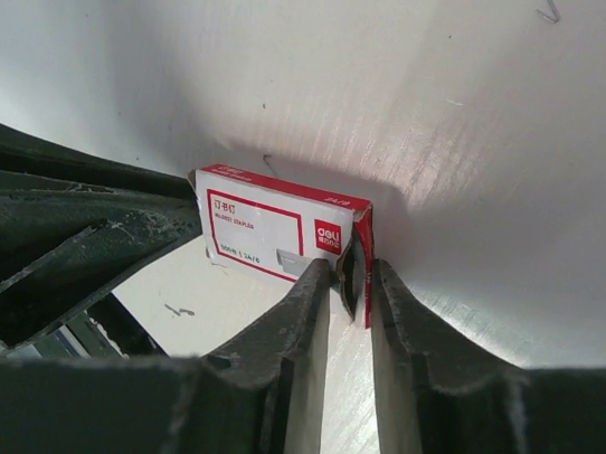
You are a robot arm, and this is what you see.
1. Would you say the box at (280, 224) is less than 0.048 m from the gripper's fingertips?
yep
